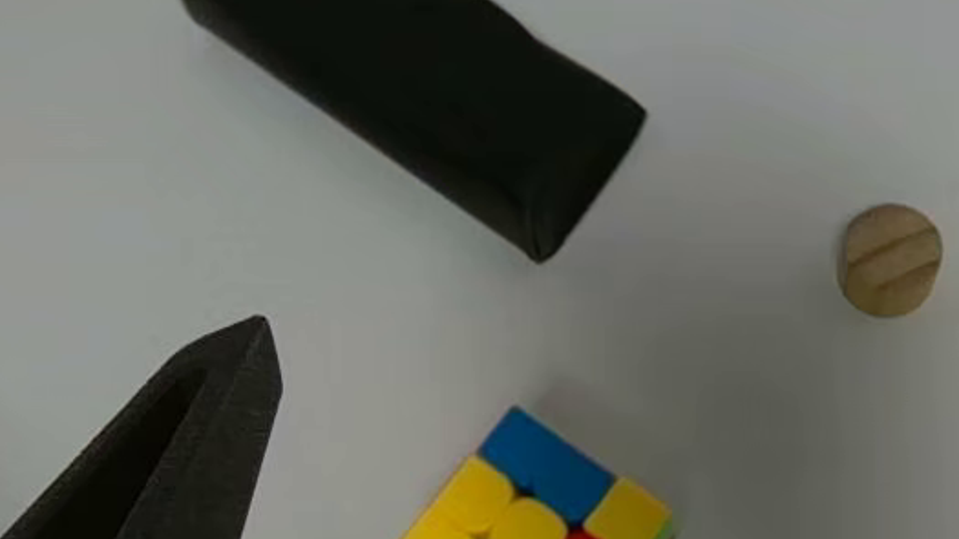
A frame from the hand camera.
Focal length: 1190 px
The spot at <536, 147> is 3.3 cm above the table.
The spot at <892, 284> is 1.5 cm above the table.
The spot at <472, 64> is 3.1 cm above the table.
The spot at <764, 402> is 0.0 cm above the table.
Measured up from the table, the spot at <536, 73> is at 2.8 cm.
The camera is 36.9 cm above the table.
